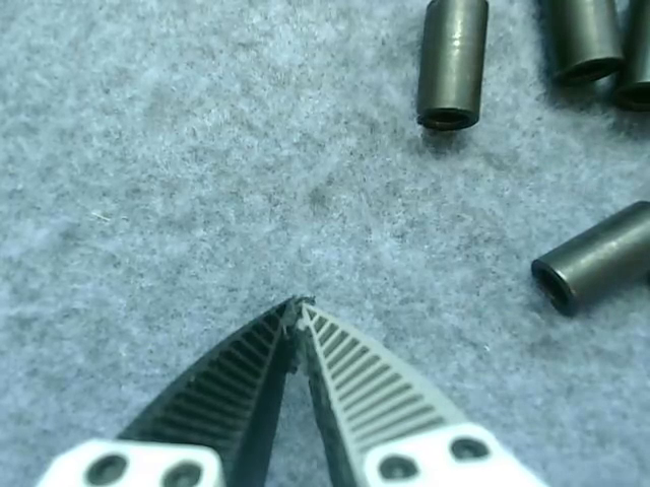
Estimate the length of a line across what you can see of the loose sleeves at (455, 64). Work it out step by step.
Actual size ≈ 1.7 cm
Edge pixels: (420, 61), (482, 67)
Size in the image = √((482 - 420)² + (67 - 61)²) = 62 px
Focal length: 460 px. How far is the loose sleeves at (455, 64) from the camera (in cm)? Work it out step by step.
Distance from the camera = focal length × actual size / size in the image = 460 × 1.7 / 62 = 12.6 cm
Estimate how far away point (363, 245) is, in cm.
13.7
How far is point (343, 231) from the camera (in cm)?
13.8
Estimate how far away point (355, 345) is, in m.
0.11
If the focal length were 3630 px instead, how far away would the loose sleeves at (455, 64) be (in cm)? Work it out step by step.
Distance from the camera = focal length × actual size / size in the image = 3630 × 1.7 / 62 = 99.5 cm
